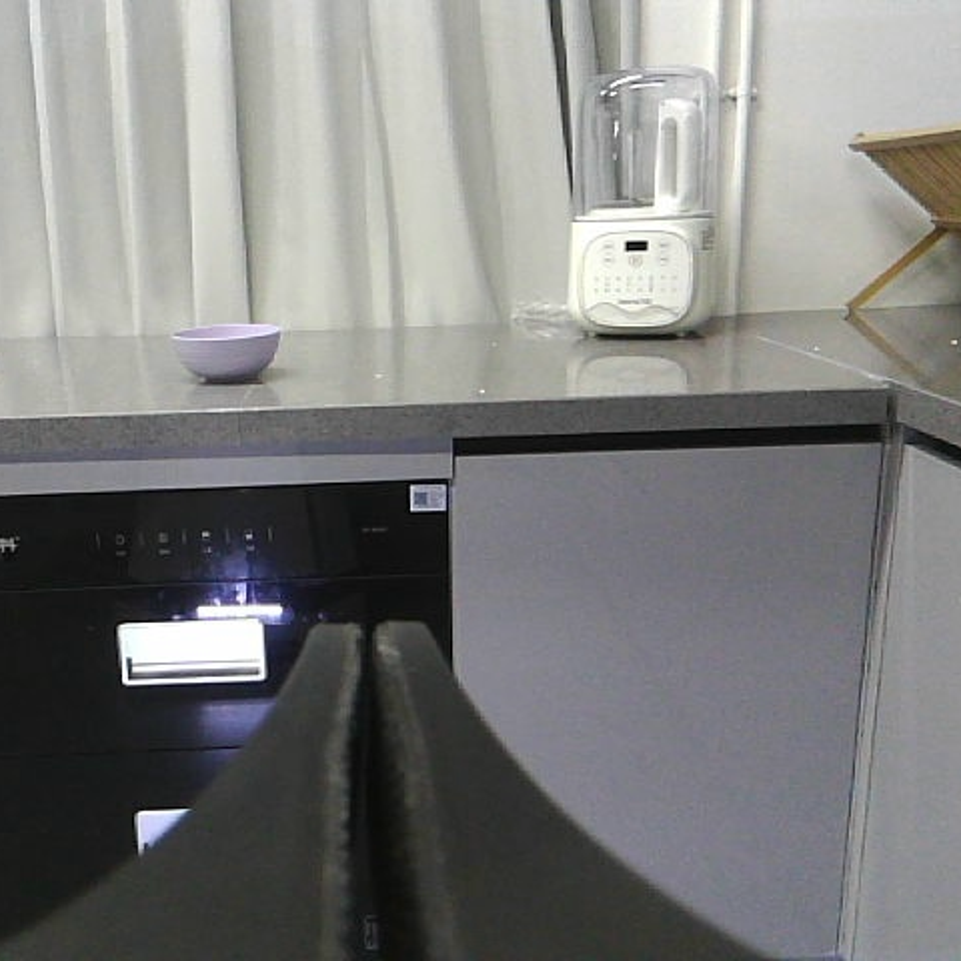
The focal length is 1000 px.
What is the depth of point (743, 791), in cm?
117.4
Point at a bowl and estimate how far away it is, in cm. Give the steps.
Position in the image: (223, 351)
Edges: (177, 353), (275, 353)
Span in pixels = 275 - 177 = 98 px
Physical span: about 11.4 cm
Depth = focal length * physical span / span in pixels = 1000 * 11.4 / 98 = 116.3 cm
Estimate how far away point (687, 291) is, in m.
1.361
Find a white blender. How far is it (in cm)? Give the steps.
Position in the image: (641, 279)
Edges: (640, 333), (646, 69)
Span in pixels = sqrt((646 - 640)^2 + (333 - 69)^2) = 264 px
Physical span: about 37.1 cm
Depth = focal length * physical span / span in pixels = 1000 * 37.1 / 264 = 140.5 cm
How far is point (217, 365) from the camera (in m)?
1.160
